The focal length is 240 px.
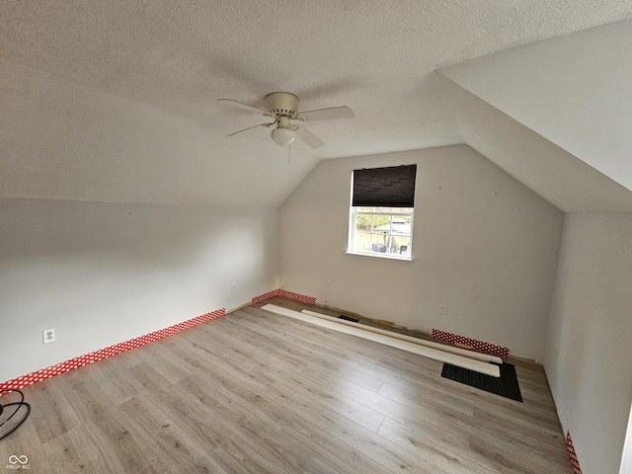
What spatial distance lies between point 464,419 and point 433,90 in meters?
2.37

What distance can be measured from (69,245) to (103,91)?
5.14 ft

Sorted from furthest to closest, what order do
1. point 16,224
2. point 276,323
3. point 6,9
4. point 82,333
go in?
point 276,323 → point 82,333 → point 16,224 → point 6,9

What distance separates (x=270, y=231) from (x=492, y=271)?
10.5 ft

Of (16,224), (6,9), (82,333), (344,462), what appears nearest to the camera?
(6,9)

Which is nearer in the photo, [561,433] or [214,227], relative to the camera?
[561,433]

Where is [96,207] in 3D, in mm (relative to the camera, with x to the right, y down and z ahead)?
(-2188, -290, 2432)

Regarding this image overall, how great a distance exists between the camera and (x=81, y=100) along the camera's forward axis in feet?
5.08

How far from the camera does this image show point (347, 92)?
1651 mm

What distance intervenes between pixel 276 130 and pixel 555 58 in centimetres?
142

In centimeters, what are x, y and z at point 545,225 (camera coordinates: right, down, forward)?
(225, -11, 239)

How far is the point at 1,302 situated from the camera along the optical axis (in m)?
1.97

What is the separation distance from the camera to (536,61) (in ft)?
3.58

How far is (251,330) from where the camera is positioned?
3162 millimetres

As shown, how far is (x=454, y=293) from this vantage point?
287cm

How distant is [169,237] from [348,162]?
101 inches

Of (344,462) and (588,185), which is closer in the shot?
(588,185)

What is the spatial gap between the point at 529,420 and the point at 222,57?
3186mm

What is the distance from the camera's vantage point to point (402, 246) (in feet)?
10.8

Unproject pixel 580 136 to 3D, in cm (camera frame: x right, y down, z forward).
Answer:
(112, -42, 103)

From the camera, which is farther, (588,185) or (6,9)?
(588,185)

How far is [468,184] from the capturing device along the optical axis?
2721 millimetres

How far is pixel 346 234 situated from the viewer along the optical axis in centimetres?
363
